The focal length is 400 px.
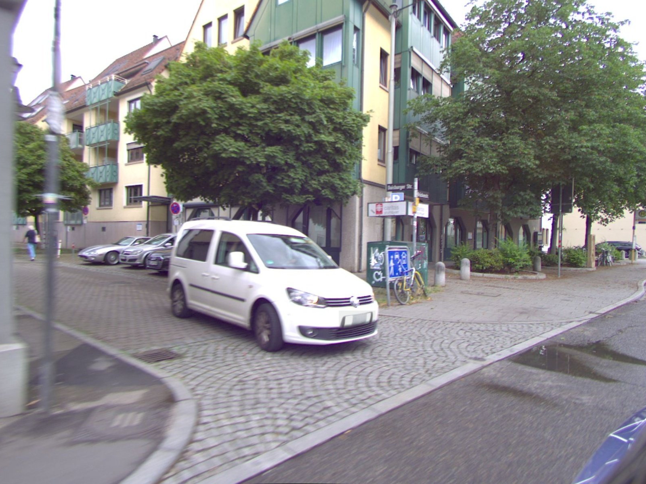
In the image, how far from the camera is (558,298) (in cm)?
1067

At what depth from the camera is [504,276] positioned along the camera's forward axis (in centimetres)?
1494

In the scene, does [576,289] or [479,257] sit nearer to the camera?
[576,289]

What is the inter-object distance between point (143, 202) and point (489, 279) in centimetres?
2039

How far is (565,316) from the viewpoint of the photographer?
8254 mm

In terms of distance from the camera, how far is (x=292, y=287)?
5134mm

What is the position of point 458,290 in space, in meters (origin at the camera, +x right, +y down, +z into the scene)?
(3.78, 1.32, 11.52)

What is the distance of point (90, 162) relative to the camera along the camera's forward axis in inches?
1122

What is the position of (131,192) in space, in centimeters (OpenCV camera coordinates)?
(-1260, -310, 2565)

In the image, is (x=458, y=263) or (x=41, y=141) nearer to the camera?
(x=458, y=263)

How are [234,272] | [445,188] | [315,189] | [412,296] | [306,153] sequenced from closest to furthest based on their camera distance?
[234,272], [412,296], [306,153], [315,189], [445,188]

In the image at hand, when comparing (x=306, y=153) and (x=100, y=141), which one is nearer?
(x=306, y=153)

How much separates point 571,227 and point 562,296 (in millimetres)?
42595

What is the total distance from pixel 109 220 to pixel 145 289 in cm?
1942

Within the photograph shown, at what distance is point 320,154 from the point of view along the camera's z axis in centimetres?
1183

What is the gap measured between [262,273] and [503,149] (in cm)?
1256

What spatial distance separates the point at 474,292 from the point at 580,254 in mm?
13028

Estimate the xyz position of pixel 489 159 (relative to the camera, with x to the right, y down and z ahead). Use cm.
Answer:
(574, -274, 1415)

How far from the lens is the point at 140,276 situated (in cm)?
1383

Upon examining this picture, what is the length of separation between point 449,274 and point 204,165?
963cm

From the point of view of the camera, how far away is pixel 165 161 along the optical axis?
12134 millimetres

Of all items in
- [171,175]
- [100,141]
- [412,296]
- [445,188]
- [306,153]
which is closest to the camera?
[412,296]

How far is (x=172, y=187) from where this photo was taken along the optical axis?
12460mm
